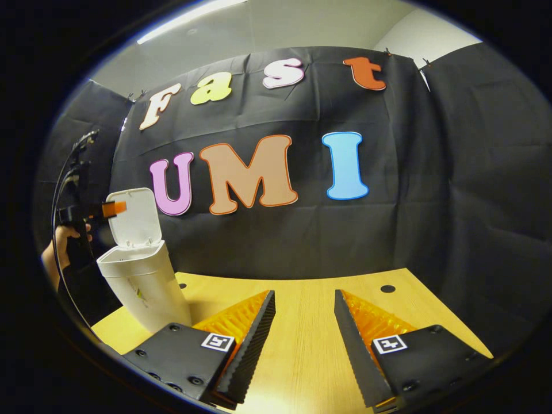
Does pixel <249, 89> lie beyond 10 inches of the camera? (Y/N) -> Y
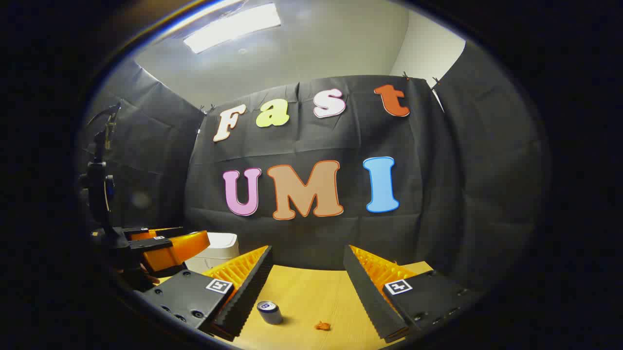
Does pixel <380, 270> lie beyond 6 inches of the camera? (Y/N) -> N
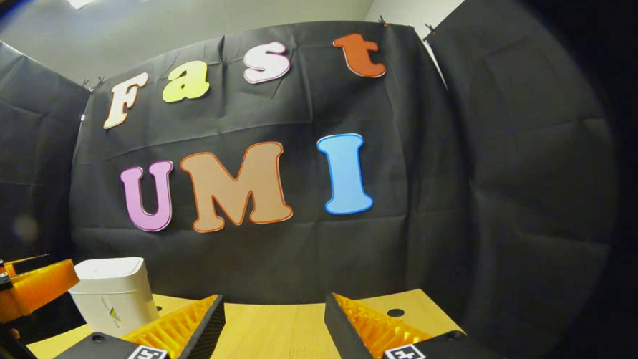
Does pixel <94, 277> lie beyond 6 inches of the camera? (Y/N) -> Y
